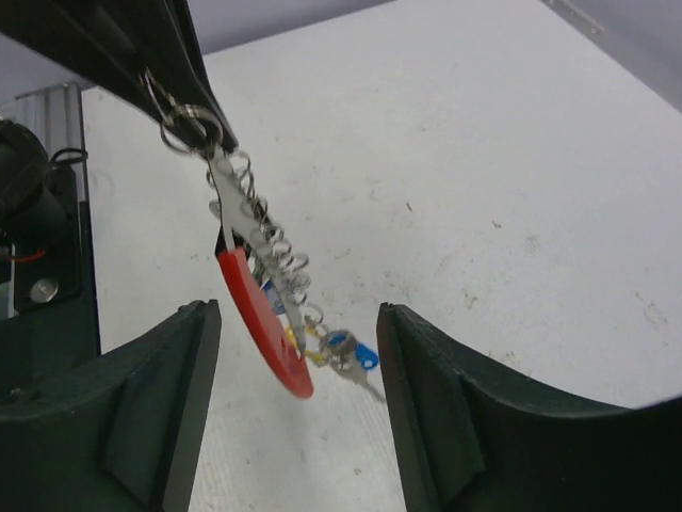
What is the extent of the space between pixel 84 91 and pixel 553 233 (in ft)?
2.185

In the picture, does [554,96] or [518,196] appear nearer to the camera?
[518,196]

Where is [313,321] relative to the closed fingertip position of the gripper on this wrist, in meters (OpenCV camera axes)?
(-0.012, 0.044, 0.291)

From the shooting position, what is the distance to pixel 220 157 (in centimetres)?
18.3

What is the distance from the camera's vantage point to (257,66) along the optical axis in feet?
2.196

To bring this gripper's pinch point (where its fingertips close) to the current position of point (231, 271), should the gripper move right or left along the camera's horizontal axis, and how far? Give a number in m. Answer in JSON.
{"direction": "left", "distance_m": 0.026}

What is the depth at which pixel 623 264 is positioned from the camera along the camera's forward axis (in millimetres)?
467

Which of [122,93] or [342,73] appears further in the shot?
[342,73]

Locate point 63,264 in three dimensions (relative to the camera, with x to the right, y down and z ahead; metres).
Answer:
(-0.301, 0.009, 0.478)

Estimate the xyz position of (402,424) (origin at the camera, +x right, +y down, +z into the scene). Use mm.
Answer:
(15, 42, 117)

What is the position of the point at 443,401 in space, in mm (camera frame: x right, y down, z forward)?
(18, 26, 85)

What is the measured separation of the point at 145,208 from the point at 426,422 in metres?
0.505

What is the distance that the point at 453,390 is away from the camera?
0.080 meters

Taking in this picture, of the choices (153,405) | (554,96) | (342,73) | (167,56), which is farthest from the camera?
(342,73)

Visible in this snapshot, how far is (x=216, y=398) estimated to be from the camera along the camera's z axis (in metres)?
0.401

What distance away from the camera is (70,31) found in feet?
0.434

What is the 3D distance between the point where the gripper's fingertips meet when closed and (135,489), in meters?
0.079

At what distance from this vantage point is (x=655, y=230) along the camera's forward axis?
0.488m

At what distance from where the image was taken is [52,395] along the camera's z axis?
7.1 centimetres

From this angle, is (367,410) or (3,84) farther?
(3,84)

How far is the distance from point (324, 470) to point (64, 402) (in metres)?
0.339

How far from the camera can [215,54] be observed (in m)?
0.695

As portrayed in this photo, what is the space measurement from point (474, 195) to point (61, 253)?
460 mm

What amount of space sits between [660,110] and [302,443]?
57.4cm

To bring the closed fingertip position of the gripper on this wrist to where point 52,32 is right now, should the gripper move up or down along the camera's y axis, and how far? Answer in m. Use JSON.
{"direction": "up", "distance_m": 0.084}

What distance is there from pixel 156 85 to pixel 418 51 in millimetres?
593

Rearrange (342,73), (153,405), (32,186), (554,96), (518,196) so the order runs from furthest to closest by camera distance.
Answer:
(342,73)
(554,96)
(518,196)
(32,186)
(153,405)
